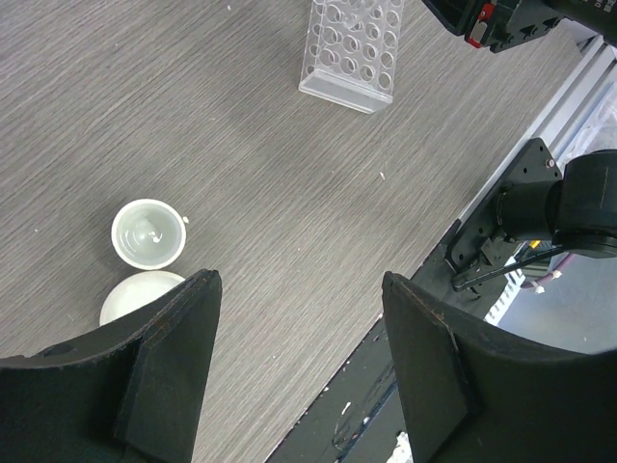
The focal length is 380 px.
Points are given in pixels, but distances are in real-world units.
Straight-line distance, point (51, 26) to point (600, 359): 33.1 cm.
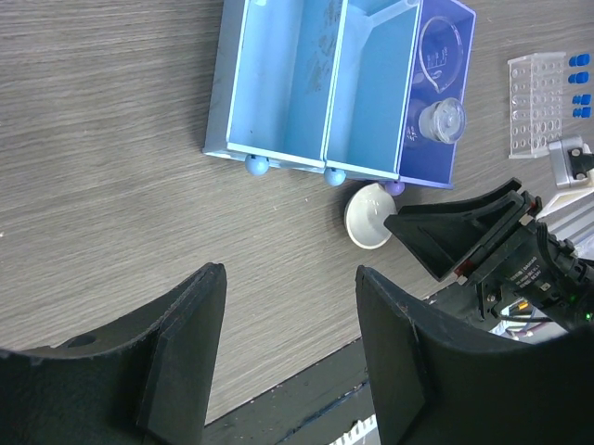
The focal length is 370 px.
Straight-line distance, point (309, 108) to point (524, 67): 37.3 cm.
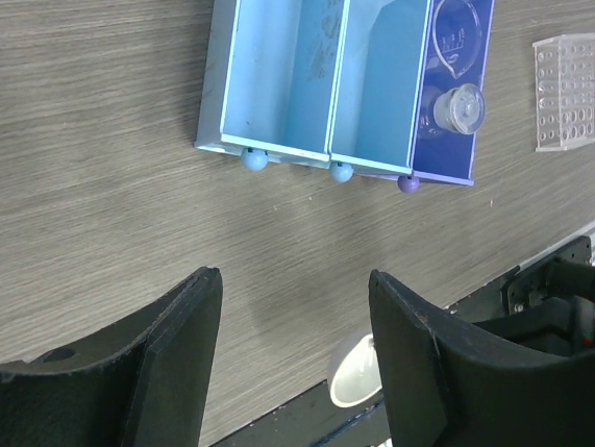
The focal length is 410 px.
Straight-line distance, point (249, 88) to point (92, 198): 14.0 cm.
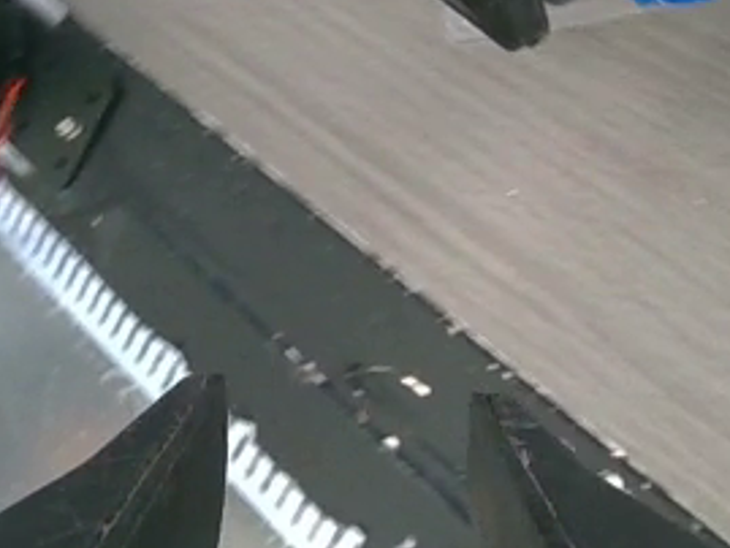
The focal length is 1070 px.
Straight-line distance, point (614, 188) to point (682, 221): 2.9 cm.
